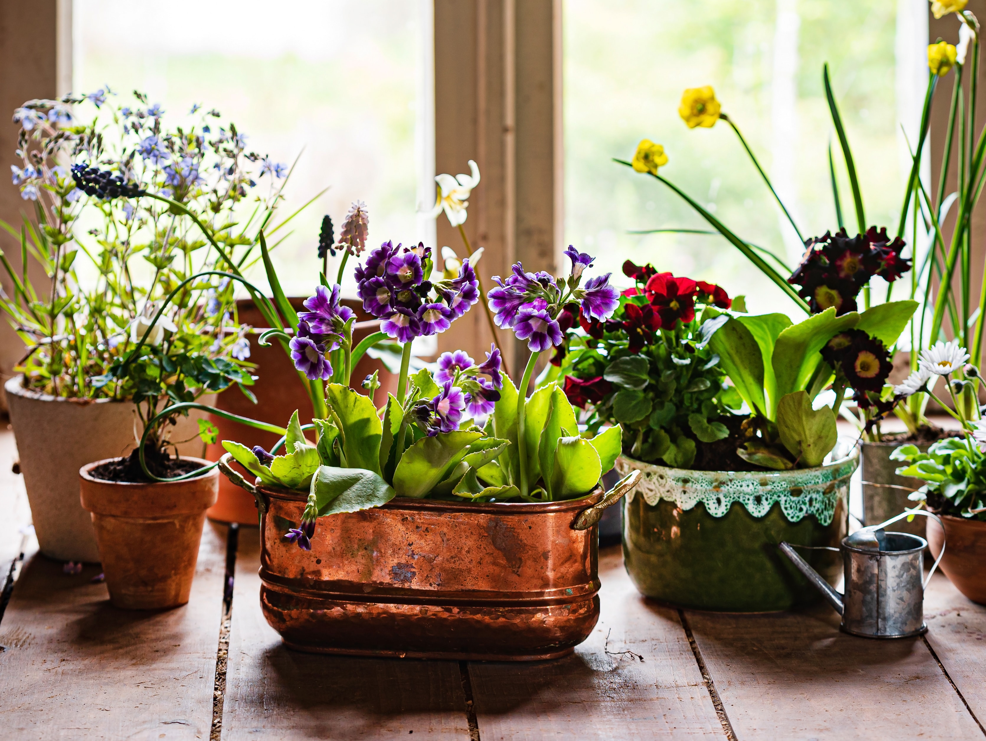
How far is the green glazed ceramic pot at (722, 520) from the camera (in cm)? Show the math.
Opposite edges: (623, 535), (847, 529)
Physical span ~ 18.6 cm
Span in pixels = sqrt((847 - 623)**2 + (535 - 529)**2) = 224 px
Focal length ~ 2340 px
Distance = focal length * physical span / span in pixels = 2340 * 18.6 / 224 = 194.3 cm
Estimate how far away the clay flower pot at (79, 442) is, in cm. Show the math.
Opposite edges: (18, 452), (203, 452)
Physical span ~ 16.1 cm
Span in pixels = 203 - 18 = 185 px
Distance = focal length * physical span / span in pixels = 2340 * 16.1 / 185 = 203.6 cm
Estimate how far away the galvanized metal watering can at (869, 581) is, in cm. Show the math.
Opposite edges: (778, 547), (945, 547)
Physical span ~ 13.5 cm
Span in pixels = 945 - 778 = 167 px
Distance = focal length * physical span / span in pixels = 2340 * 13.5 / 167 = 189.2 cm
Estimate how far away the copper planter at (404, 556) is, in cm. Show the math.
Opposite edges: (219, 460), (636, 481)
Physical span ~ 32.7 cm
Span in pixels = sqrt((636 - 219)**2 + (481 - 460)**2) = 418 px
Distance = focal length * physical span / span in pixels = 2340 * 32.7 / 418 = 183.1 cm
